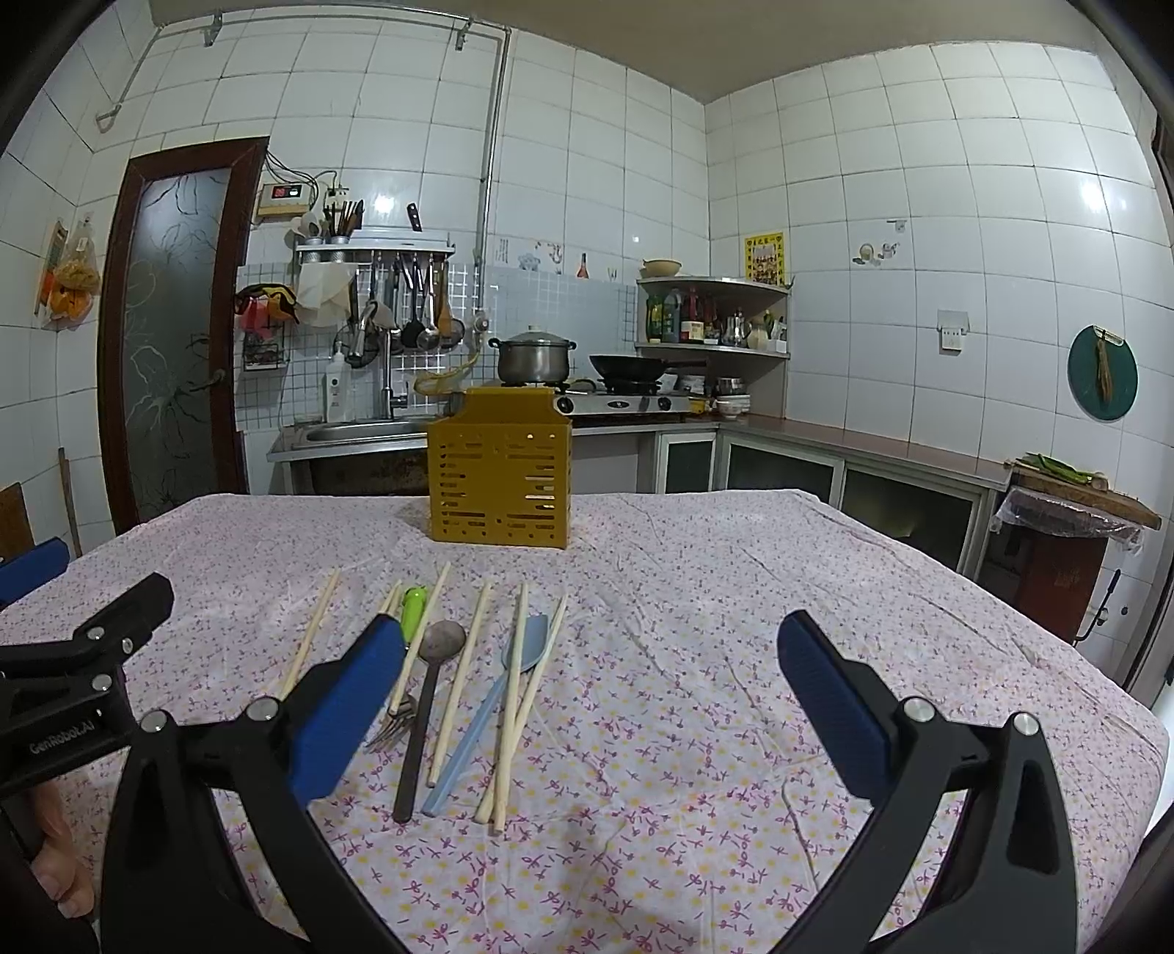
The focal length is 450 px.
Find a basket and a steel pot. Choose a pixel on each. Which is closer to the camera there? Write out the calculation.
Basket: at (499, 459), depth ≈ 46.7 cm
Steel pot: at (536, 356), depth ≈ 144.9 cm
Comparison: 46.7 < 144.9
Closer to the camera: basket
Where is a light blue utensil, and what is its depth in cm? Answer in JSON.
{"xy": [536, 627], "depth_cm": 30.5}
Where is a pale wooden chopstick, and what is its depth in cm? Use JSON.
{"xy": [483, 601], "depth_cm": 35.3}
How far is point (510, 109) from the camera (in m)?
1.493
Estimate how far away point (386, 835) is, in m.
0.138
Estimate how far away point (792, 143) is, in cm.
167.3
